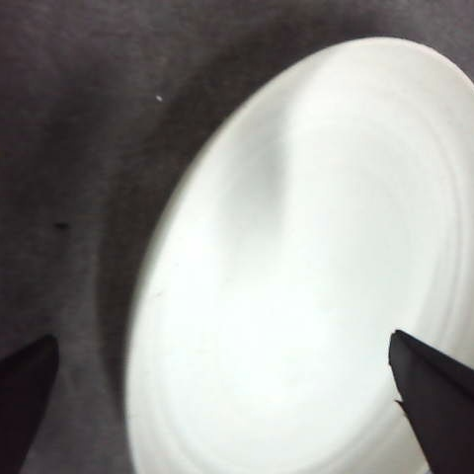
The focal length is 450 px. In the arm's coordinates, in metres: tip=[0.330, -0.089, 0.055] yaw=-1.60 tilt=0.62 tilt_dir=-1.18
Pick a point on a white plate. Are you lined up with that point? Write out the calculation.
White plate: pixel (316, 276)
Where the gripper would land if lowered straight down: (182, 319)
Error right in the image ≈ 0.064 m
Error up in the image ≈ 0.007 m
Image right, in the arm's axes = (cos(yaw), sin(yaw)) = (cos(-1.60), sin(-1.60)) = (-0.029, -1.000)
Image up, in the arm's axes = (-sin(yaw), cos(yaw)) = (1.000, -0.029)
Move = error right × image right + error up × image up = 0.064 × (-0.029, -1.000) + 0.007 × (1.000, -0.029) = (0.005, -0.064) m
Goal = tip + move = (0.330, -0.089) + (0.005, -0.064) = (0.335, -0.153) m
Length of the move = √(0.005² + (-0.064)²) = 0.064 m
Lined up (within 0.02 m)? 0.064 ≥ 0.02, so no
